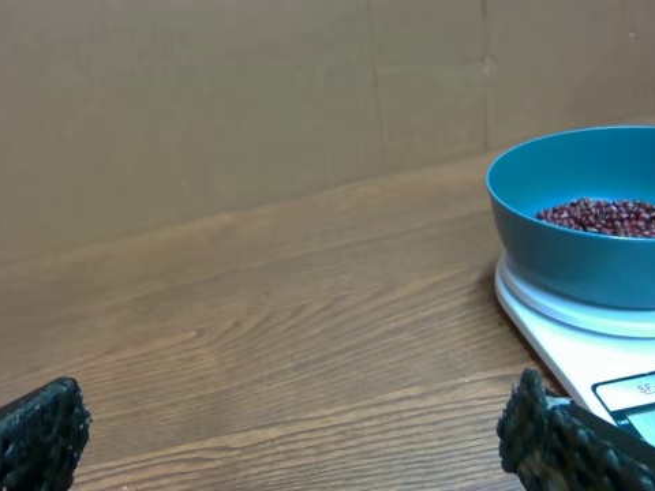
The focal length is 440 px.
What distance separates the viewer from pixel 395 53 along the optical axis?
0.559 meters

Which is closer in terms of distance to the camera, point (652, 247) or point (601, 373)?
point (652, 247)

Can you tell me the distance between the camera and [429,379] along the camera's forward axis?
12.12 inches

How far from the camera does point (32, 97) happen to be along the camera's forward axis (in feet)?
1.671

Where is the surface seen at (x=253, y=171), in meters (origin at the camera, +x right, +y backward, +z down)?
(-0.102, -0.599, -0.101)

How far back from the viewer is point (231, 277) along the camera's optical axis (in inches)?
18.32

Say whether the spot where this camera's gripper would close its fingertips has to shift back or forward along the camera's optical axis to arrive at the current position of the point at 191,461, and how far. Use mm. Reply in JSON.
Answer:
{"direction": "forward", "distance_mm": 187}

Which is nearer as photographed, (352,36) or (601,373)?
(601,373)

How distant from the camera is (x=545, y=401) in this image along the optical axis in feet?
0.287

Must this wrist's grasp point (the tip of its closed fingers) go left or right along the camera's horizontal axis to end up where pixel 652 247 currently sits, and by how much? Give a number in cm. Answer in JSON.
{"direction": "right", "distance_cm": 17.2}

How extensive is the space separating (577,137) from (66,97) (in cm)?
54.6

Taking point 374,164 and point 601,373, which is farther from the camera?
point 374,164

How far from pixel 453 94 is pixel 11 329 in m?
0.600

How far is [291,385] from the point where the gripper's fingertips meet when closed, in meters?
0.240

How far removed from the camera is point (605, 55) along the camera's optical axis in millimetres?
605

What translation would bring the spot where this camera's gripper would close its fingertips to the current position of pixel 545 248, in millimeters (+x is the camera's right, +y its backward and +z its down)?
(137, -178, -32)

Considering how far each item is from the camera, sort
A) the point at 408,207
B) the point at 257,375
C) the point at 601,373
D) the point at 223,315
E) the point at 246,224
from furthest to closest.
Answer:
the point at 246,224 → the point at 408,207 → the point at 223,315 → the point at 257,375 → the point at 601,373

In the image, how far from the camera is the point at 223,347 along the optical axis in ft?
1.224

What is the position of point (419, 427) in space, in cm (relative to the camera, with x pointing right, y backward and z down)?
(5.7, -27.8, 11.3)

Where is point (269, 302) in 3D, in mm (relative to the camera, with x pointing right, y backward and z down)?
(-55, -417, 53)

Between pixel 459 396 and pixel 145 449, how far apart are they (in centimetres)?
21.5

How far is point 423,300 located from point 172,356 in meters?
0.220

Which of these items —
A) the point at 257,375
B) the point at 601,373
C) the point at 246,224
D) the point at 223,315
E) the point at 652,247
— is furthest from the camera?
the point at 246,224

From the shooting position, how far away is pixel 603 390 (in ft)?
0.843

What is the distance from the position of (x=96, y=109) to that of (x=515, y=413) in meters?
0.576

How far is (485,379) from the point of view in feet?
0.985

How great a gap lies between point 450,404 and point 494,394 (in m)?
0.029
